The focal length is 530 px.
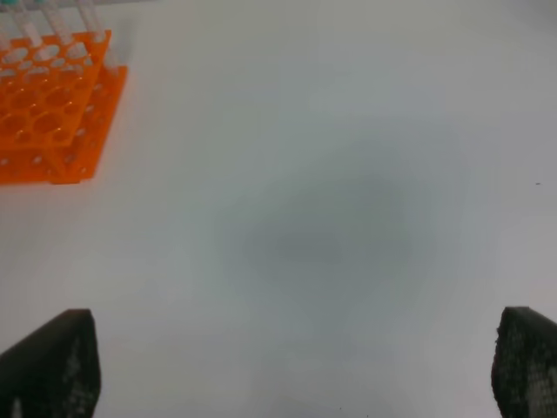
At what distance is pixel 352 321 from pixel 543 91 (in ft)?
1.063

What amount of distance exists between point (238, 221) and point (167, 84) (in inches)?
8.59

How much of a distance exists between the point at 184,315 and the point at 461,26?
459 mm

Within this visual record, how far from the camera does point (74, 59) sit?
534 millimetres

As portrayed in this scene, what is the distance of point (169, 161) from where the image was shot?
526 mm

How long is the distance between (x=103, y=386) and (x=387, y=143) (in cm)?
32.8

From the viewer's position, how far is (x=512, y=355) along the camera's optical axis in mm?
117

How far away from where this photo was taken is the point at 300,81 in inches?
23.00

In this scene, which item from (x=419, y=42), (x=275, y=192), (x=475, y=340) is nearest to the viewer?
(x=475, y=340)

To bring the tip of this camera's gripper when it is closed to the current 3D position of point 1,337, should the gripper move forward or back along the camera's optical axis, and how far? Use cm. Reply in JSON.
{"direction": "back", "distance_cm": 2.7}

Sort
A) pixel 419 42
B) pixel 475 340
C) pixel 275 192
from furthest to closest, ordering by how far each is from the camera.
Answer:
pixel 419 42, pixel 275 192, pixel 475 340

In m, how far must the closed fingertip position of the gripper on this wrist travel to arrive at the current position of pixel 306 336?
0.289

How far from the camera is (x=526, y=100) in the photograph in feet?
1.761

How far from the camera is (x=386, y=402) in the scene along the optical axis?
1.204 feet

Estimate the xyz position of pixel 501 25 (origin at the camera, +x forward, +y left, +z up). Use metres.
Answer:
(0.618, -0.255, 0.212)

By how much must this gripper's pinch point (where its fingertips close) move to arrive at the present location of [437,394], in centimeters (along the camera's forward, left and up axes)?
(24.8, -10.5, -9.7)

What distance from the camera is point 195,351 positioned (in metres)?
0.401

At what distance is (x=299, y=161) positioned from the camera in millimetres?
510

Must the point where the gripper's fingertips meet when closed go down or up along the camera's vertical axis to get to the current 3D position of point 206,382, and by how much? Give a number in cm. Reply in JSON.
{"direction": "down", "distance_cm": 9.5}

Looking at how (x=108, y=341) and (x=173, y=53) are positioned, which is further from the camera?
(x=173, y=53)

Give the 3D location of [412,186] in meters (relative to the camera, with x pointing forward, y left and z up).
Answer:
(0.480, -0.120, 0.021)

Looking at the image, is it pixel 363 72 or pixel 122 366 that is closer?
pixel 122 366

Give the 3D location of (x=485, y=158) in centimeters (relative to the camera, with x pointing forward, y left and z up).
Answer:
(49.3, -18.9, 4.7)

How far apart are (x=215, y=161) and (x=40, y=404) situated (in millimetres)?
427

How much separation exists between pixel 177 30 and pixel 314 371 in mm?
468

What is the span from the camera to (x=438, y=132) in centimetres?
51.8
